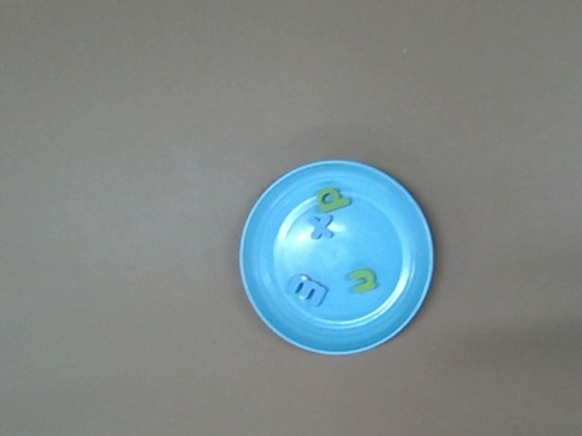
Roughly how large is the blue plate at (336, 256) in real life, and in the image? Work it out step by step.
Real span ≈ 19.9 cm
Opposite edges: (336, 161), (336, 353)
Apparent span = 353 - 161 = 192 px
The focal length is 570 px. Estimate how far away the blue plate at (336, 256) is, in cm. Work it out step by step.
Distance from the camera = focal length × real span / apparent span = 570 × 19.9 / 192 = 59.1 cm
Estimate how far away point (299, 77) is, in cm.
60.0
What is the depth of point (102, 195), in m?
0.63
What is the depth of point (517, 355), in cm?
61.1
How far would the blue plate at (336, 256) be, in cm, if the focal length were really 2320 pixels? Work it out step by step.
Distance from the camera = focal length × real span / apparent span = 2320 × 19.9 / 192 = 240.5 cm
